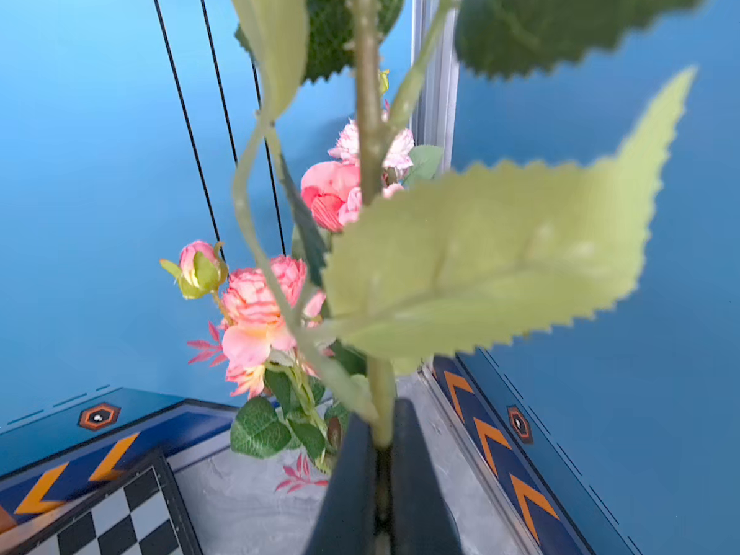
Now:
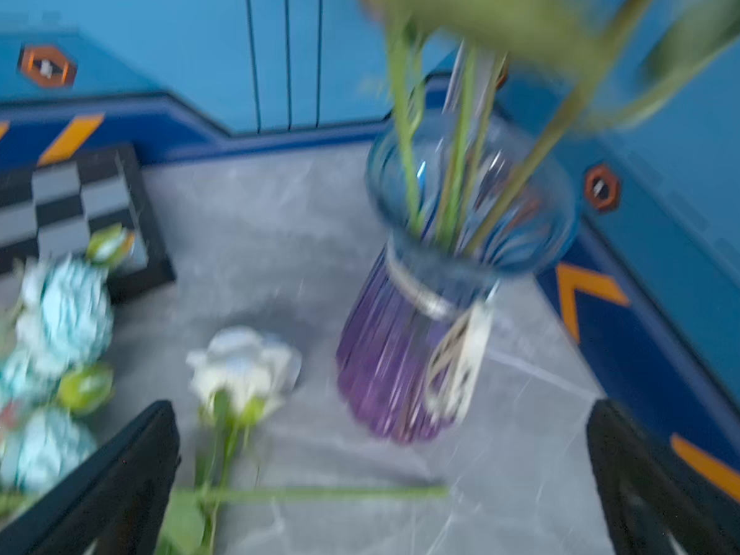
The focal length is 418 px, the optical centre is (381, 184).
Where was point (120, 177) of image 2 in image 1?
[159, 493]
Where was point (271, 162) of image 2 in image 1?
hidden
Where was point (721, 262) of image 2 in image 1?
[595, 500]
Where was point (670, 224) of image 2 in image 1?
[562, 463]
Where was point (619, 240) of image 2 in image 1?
[539, 466]
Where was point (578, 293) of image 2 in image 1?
[528, 500]
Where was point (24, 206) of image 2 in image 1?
[90, 545]
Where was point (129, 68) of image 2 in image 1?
[158, 396]
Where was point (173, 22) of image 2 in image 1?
[189, 358]
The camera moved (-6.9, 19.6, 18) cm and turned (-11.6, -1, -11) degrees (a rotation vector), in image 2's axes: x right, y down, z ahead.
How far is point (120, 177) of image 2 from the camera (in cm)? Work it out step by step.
Match in image 1: (159, 493)
Lens distortion: small, but non-square pixels can throw off triangulation
Depth ≈ 41.0 cm
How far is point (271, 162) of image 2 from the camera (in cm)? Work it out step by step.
Match in image 1: hidden, so can't triangulate
Depth ≈ 50.9 cm
